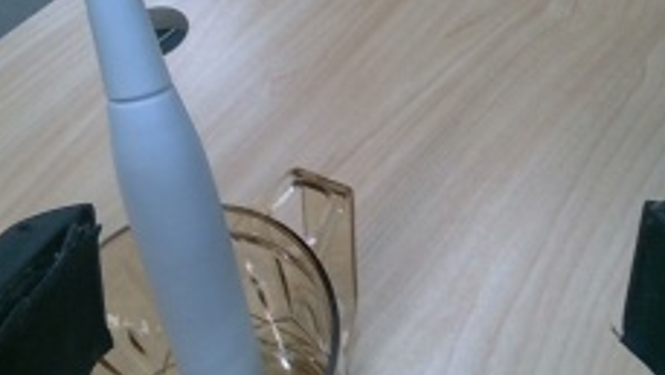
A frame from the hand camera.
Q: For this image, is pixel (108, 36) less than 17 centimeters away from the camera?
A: Yes
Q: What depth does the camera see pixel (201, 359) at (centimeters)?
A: 16.5
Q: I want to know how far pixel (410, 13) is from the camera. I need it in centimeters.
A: 36.5
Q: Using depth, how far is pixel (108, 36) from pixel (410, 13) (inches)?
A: 10.1
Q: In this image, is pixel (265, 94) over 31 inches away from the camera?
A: No
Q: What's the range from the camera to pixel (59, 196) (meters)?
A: 0.308
